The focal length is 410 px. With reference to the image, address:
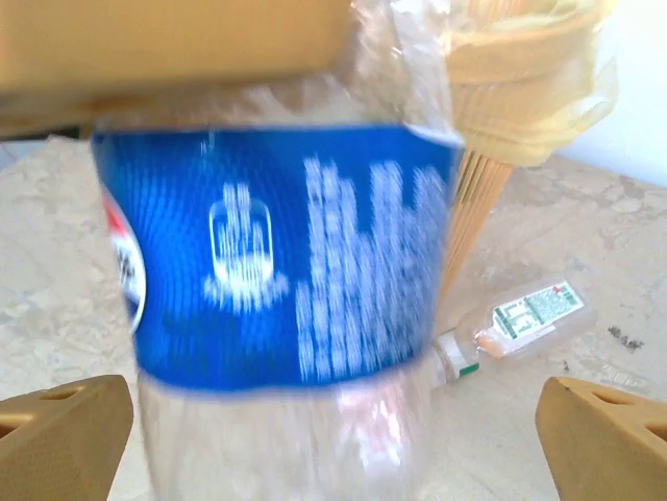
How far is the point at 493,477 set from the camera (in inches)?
12.89

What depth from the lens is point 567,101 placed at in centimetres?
19.6

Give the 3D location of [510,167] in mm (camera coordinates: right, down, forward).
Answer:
(102, -46, 232)

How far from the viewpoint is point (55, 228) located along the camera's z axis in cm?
50.5

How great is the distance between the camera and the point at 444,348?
364mm

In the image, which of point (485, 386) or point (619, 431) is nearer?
point (619, 431)

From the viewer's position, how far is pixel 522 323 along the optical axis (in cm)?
34.8

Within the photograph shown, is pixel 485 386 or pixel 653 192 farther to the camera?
pixel 653 192

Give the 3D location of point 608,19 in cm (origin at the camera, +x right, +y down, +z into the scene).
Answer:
(11.4, -9.4, 16.7)

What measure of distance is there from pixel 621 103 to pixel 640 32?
0.084m

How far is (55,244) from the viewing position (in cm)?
48.8

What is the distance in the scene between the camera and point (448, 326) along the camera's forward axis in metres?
0.415

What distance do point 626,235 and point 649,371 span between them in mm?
179

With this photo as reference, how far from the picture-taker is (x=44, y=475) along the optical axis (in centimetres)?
6.9

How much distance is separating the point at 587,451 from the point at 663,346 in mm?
430

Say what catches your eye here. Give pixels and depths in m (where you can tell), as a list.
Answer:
- green-white label (521, 318): 0.350 m
- held bottle (282, 262)

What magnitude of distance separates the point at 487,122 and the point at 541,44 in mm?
39

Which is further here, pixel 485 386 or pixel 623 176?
pixel 623 176
